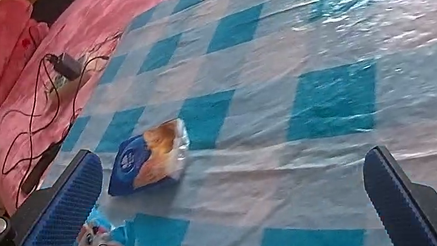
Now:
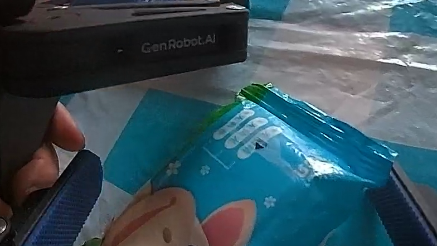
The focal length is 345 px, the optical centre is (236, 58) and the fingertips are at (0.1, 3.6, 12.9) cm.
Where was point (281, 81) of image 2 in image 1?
[215, 197]
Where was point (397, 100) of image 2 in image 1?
[289, 196]
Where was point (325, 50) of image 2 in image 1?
[242, 167]
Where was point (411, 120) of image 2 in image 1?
[298, 210]
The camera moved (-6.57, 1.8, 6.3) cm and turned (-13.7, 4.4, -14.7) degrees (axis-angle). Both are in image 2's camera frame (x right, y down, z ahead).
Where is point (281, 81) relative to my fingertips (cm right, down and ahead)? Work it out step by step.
Same point in image 1: (215, 197)
Lens distortion: small
Corrected for the turn = (215, 197) rotated by (13.7, -4.4, 14.7) degrees = (168, 97)
Disparity in x = 168 − 281 = -113 px
Pixels from centre = 168 − 236 = -68 px
Depth = (focal length × move right − pixels from centre × move ahead) / disparity = (345 × (-6.57) − (-68) × 6.3) / (-113) = (-2266.65 − (-428.4)) / (-113) = -1838.25 / (-113) = 16.3 cm
Right of the camera = (x − centre x) × depth / focal length = (281 − 236) × 16.3 / 345 = 2.1 cm
Down from the camera = (y − centre y) × depth / focal length = (81 − 58) × 16.3 / 345 = 1.1 cm
From the fingertips = (right, down, depth) − fingertips = (2.1, 1.1, 16.3) − (0.1, 3.6, 12.9) = (2.0, -2.5, 3.4) cm
Between the fingers? no
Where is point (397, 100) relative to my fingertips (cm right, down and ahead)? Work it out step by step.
Same point in image 1: (289, 196)
Lens distortion: too large to triangulate
Estimated depth ≈ 13.0 cm
Right of the camera ≈ 6.6 cm
Down from the camera ≈ 1.7 cm
From the fingertips = (right, down, depth) − fingertips = (6.6, 1.7, 13.0) − (0.1, 3.6, 12.9) = (6.5, -1.9, 0.1) cm
Between the fingers? no
